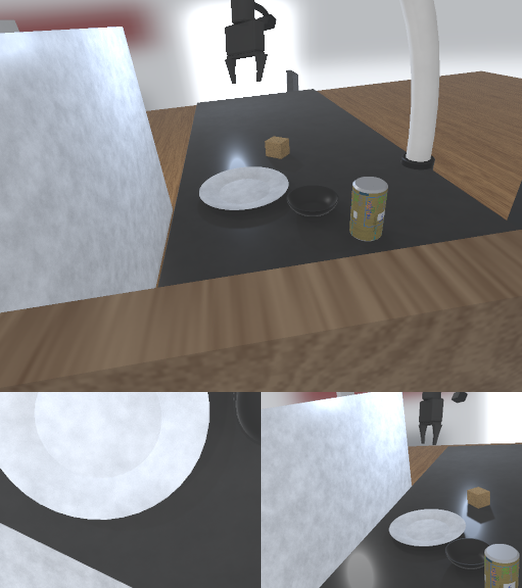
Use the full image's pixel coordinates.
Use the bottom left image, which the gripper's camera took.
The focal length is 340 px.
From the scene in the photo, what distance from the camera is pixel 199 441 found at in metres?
0.407

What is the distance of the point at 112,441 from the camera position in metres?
0.414

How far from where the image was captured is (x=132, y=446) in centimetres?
41.9

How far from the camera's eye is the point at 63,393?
38.4cm

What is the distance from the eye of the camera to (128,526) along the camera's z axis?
0.481 m

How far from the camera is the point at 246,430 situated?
0.394m

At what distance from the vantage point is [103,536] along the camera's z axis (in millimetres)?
485
